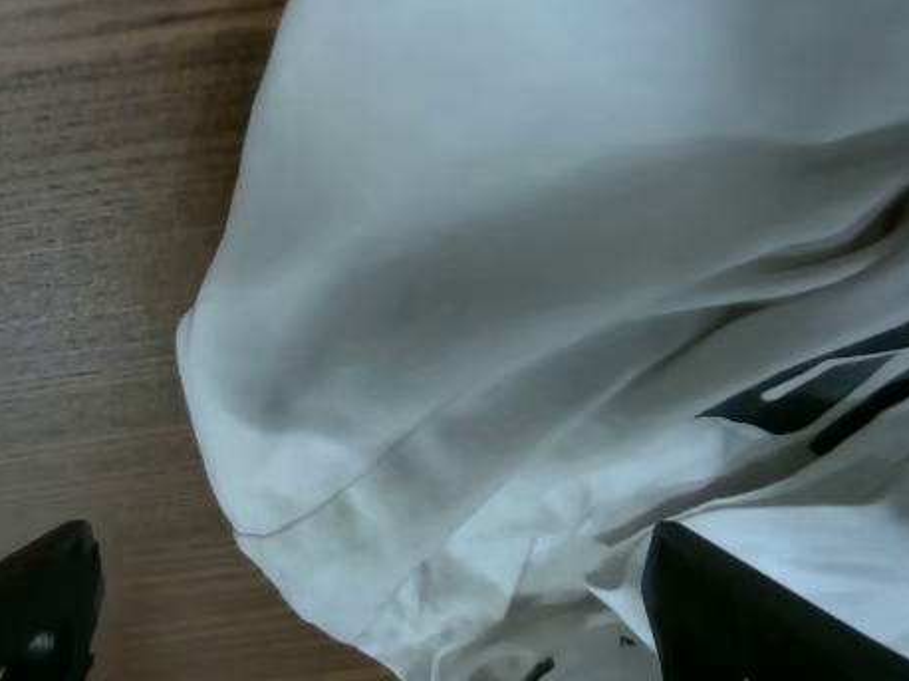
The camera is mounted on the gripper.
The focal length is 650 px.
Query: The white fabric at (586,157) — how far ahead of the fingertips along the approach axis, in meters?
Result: Around 0.044 m.
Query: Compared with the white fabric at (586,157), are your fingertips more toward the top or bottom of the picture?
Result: Bottom.
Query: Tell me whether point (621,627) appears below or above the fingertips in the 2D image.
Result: Below.
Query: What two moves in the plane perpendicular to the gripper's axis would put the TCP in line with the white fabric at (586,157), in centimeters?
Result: 3.8 cm right, 4.9 cm up.
